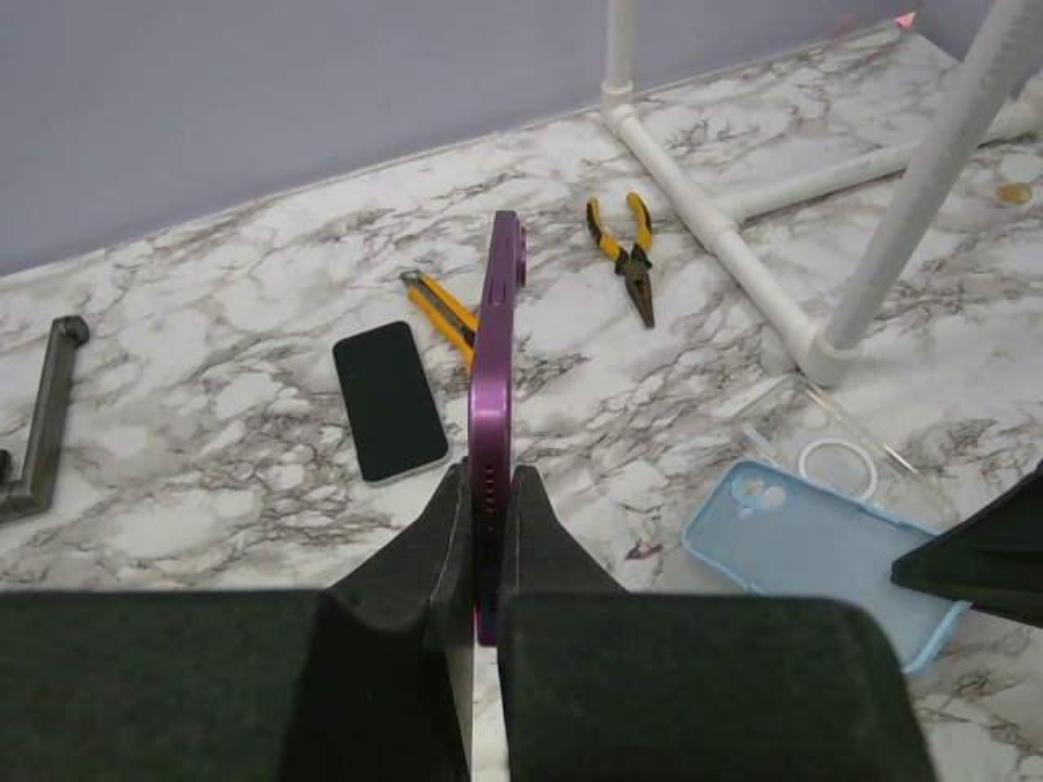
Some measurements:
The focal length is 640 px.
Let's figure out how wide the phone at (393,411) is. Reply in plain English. 6.9 centimeters
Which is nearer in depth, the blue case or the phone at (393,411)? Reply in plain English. Looks like the blue case.
